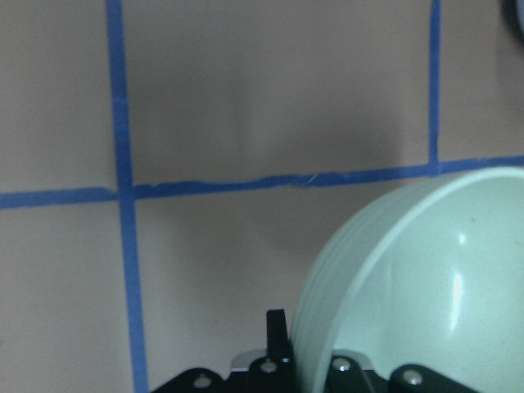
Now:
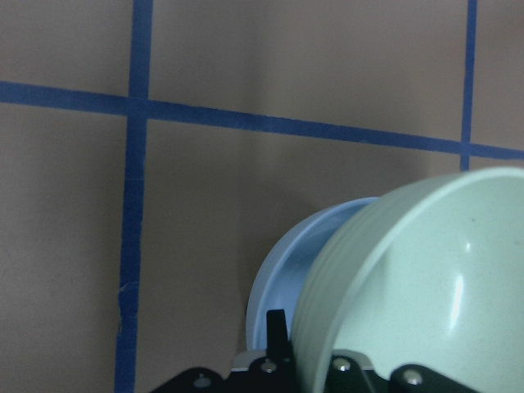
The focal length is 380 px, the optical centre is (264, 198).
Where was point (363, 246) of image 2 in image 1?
moved
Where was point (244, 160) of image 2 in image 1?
out of view
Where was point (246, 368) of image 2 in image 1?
on the gripper
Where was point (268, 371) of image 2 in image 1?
on the gripper
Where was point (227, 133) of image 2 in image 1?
out of view
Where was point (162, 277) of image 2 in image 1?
out of view
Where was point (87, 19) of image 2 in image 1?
out of view
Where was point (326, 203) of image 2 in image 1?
out of view
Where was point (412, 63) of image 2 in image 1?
out of view
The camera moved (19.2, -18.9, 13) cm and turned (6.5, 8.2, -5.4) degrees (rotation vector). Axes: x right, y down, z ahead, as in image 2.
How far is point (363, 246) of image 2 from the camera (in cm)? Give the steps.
Match in image 1: it moved, so can't triangulate
Depth by eye ≈ 11.3 cm
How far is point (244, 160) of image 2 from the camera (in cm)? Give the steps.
Match in image 1: out of view, so can't triangulate
Depth by eye ≈ 22.3 cm
